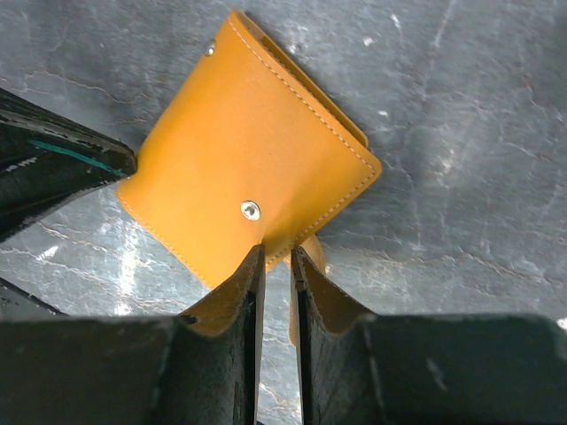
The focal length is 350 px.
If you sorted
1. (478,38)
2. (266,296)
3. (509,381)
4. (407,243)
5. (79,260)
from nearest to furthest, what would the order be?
(509,381), (478,38), (407,243), (266,296), (79,260)

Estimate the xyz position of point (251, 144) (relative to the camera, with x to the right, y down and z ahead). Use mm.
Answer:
(-12, -27, 137)

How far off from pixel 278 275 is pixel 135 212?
3.05 inches

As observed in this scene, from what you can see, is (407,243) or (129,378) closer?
(129,378)

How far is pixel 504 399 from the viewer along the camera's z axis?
0.029m

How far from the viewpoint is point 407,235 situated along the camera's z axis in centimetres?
14.5

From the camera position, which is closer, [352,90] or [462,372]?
[462,372]

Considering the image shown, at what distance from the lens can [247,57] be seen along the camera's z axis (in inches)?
4.95

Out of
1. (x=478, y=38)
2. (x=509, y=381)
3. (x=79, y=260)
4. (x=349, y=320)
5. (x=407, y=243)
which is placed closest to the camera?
(x=509, y=381)

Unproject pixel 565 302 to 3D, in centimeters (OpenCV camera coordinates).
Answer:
(11.2, 3.5, 13.6)

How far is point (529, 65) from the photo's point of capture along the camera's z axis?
112mm

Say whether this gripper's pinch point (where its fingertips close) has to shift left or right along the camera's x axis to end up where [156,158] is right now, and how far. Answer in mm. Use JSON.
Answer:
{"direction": "left", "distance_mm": 54}

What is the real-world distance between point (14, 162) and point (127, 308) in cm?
12.2

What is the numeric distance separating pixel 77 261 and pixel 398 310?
18.9cm

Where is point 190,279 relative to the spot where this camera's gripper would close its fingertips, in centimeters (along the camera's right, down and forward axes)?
(-4.9, 1.9, 4.2)

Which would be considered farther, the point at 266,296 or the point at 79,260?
the point at 79,260

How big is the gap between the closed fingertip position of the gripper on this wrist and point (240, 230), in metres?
0.020

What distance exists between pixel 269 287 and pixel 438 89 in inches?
4.56

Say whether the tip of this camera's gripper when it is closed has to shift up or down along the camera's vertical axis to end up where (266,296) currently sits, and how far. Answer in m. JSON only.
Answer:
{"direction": "down", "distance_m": 0.025}

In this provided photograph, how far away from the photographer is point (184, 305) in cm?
20.0

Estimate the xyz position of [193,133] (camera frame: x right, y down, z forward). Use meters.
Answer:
(-0.037, -0.034, 0.144)

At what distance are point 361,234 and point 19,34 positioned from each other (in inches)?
7.40

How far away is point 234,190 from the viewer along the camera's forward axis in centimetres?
14.7

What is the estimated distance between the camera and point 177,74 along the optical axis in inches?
5.88

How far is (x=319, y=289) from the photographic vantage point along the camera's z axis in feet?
0.316

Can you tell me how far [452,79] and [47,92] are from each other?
0.186 m

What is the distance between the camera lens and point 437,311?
0.504 feet
